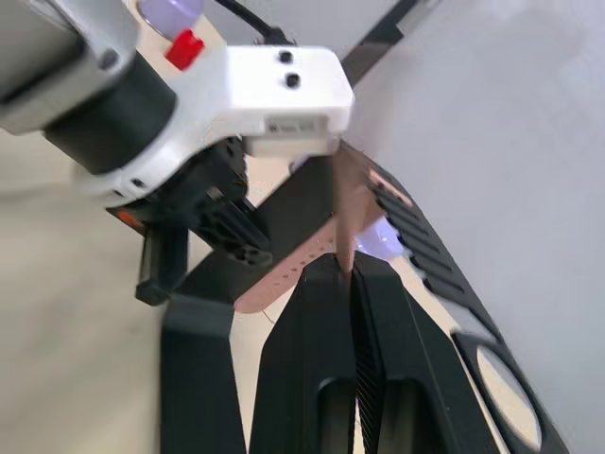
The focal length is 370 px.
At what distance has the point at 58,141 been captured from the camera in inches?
5.40

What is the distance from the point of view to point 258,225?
197 mm

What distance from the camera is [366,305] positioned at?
69 millimetres

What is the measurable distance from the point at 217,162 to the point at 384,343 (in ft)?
0.376

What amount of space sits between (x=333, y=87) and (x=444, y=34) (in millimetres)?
614

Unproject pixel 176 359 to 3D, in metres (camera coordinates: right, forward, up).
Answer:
(-0.080, 0.233, -0.082)

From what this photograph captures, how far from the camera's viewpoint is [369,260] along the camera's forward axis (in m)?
0.084

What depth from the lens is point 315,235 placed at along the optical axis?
198 mm

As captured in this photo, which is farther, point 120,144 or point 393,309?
point 120,144

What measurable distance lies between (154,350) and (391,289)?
199mm

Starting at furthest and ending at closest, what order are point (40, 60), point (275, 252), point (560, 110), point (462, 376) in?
point (560, 110) → point (275, 252) → point (40, 60) → point (462, 376)

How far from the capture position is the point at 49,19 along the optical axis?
10.1 cm

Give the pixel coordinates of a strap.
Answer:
(343, 213)

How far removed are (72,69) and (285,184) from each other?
0.101m

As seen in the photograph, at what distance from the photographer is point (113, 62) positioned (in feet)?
0.388

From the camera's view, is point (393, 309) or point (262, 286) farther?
point (262, 286)

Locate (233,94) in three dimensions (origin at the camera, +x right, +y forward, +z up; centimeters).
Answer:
(-2.6, 13.5, 5.0)

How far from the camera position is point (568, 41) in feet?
1.895
